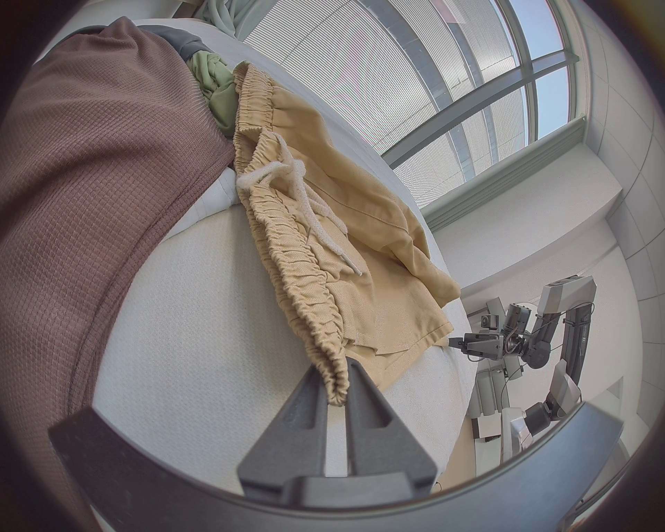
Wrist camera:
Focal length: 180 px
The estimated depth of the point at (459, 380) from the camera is 33.3 cm.
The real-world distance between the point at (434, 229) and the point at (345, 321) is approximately 228.5 cm.
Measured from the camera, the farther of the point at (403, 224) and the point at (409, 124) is the point at (409, 124).
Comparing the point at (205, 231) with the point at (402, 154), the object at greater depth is the point at (402, 154).
